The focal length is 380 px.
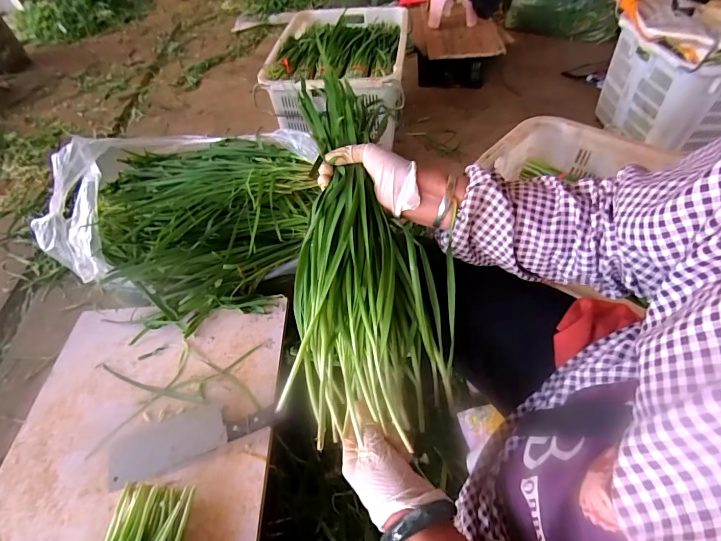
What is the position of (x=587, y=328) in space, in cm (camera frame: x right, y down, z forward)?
(26.2, 6.8, 44.3)

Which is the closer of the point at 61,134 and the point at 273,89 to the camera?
the point at 273,89

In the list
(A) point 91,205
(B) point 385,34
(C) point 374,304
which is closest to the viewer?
(C) point 374,304

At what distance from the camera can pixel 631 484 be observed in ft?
0.712

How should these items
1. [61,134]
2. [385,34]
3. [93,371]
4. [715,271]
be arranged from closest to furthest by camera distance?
[715,271]
[93,371]
[385,34]
[61,134]

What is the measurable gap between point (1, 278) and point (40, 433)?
103.1 cm

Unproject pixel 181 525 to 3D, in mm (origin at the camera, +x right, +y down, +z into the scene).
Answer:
(-220, 313, 471)

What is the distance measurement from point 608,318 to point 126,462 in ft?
2.236

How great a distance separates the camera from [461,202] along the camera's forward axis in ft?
1.362

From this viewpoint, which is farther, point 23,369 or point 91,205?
point 23,369

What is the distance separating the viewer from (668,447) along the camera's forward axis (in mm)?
202

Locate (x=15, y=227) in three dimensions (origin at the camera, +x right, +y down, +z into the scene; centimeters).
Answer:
(-133.5, -16.7, 148.3)

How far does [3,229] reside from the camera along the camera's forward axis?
148.9cm

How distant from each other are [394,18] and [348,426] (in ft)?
5.924

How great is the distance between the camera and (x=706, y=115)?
121.4 centimetres

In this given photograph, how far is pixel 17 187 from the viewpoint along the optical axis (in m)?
1.672

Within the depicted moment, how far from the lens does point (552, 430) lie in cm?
34.0

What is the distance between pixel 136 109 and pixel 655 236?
238.9 centimetres

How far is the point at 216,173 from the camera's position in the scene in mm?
810

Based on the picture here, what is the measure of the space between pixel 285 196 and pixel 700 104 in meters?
1.317

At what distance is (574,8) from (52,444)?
9.164ft

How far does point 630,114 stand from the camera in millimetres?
1387

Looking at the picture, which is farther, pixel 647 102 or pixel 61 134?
pixel 61 134
